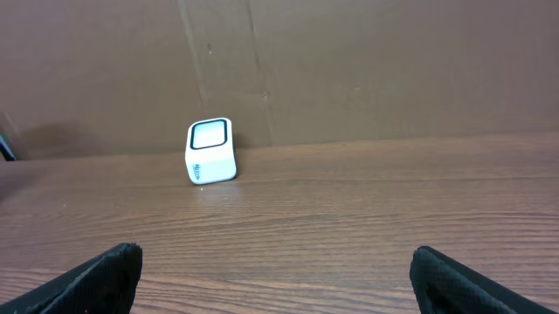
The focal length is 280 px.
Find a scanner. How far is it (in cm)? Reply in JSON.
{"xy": [210, 151], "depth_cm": 50.6}
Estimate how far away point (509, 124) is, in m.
0.546
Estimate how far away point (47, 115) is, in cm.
74.3
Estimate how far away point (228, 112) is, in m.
0.642
